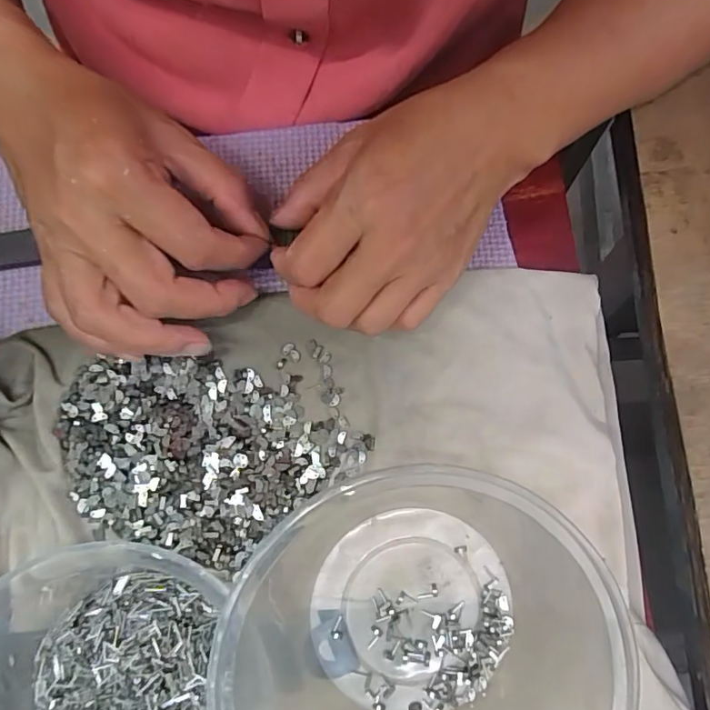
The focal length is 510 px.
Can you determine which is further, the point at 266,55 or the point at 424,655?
the point at 266,55

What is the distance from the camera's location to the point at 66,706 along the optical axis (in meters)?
0.22

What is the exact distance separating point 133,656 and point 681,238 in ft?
1.06

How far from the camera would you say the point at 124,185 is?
8.42 inches

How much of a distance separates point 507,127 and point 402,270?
3.13 inches

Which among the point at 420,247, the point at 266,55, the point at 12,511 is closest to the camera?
the point at 420,247

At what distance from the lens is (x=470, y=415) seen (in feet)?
0.82

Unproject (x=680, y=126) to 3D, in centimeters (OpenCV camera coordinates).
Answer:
(17.4, -11.9, 26.3)

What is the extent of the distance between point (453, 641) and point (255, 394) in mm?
155

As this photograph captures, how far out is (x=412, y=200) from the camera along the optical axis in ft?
0.71

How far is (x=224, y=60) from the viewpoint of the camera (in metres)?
0.31

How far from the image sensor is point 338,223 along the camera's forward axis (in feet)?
0.71

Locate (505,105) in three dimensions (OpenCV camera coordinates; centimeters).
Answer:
(6.8, -10.7, 22.8)

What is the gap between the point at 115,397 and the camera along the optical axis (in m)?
0.26

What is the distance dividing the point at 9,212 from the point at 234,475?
0.19 m

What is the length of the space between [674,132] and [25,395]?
0.35 metres

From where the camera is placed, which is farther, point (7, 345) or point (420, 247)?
point (7, 345)

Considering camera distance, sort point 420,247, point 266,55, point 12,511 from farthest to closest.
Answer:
1. point 266,55
2. point 12,511
3. point 420,247

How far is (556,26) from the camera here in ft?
0.74

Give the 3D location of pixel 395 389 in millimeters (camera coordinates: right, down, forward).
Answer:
(22, 19, 259)

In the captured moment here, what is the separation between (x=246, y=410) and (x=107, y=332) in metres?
0.07

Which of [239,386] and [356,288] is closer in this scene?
[356,288]

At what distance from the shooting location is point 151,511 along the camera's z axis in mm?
243
